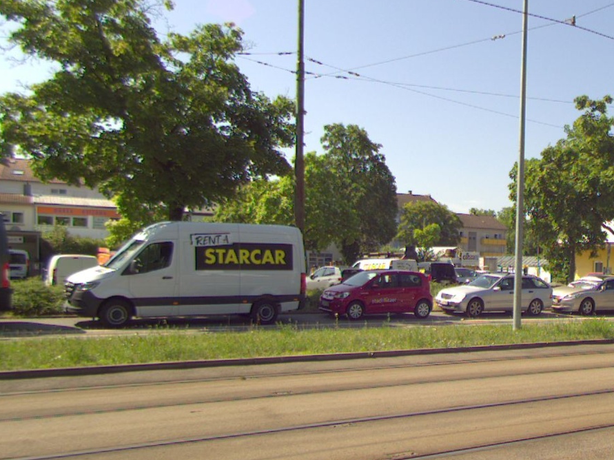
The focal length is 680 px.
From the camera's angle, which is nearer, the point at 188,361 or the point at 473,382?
the point at 473,382

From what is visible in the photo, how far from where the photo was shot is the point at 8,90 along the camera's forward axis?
21217mm

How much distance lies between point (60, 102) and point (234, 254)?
5724 mm

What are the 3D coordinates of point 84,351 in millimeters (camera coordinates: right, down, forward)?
(-3003, 1640, 10182)

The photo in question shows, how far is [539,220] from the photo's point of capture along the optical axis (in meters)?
36.4

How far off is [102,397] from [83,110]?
1456 centimetres

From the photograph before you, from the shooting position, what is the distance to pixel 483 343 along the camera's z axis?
1208cm

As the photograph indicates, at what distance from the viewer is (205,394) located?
7.92 metres

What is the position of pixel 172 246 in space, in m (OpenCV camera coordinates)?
(-3.25, 0.44, 18.11)

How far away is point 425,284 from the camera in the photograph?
21.5 meters

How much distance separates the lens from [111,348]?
34.2ft

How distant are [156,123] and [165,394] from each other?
12.8 meters

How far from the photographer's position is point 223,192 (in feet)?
68.9

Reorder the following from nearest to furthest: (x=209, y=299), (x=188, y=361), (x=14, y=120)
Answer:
(x=188, y=361)
(x=209, y=299)
(x=14, y=120)

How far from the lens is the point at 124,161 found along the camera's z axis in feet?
68.1

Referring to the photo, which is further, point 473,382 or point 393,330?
point 393,330

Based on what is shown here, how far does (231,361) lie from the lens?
399 inches

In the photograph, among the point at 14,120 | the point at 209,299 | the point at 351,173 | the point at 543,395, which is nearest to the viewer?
the point at 543,395

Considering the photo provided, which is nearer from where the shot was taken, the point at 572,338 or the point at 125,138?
the point at 572,338

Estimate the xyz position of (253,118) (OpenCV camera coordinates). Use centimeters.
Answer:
(-154, -332, 2228)

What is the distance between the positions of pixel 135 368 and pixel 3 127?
576 inches

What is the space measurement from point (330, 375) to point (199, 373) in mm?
1693

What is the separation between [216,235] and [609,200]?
20.9m
